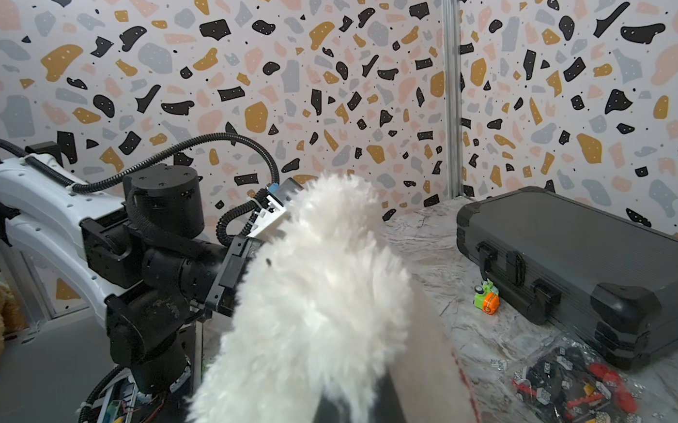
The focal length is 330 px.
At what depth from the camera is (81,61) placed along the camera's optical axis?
61.4 centimetres

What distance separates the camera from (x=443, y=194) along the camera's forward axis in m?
0.994

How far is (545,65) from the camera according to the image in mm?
639

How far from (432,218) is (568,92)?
398mm

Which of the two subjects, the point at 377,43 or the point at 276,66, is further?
the point at 377,43

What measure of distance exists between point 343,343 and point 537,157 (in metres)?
0.796

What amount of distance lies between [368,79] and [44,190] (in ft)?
2.168

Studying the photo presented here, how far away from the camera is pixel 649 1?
0.458 m

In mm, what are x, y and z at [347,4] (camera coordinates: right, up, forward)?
(21, 472, 749)

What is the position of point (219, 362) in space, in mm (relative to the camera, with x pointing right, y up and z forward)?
(-35, -41, 104)

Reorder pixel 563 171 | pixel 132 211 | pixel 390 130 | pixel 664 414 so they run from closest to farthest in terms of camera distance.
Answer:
pixel 132 211
pixel 664 414
pixel 563 171
pixel 390 130

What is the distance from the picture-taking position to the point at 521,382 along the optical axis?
15.25 inches

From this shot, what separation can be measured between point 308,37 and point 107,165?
49.4 centimetres

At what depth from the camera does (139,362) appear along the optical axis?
0.450 metres

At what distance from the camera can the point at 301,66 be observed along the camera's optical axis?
75.4 cm

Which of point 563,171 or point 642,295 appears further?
point 563,171

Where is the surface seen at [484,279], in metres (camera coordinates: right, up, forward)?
(0.259, -0.110, 0.580)

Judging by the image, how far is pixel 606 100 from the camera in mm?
554

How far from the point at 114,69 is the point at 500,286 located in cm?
80.1

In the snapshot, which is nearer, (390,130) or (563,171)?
(563,171)

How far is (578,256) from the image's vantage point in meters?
0.452

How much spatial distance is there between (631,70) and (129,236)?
76.9cm

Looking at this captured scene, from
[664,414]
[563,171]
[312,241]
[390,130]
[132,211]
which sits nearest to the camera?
[312,241]
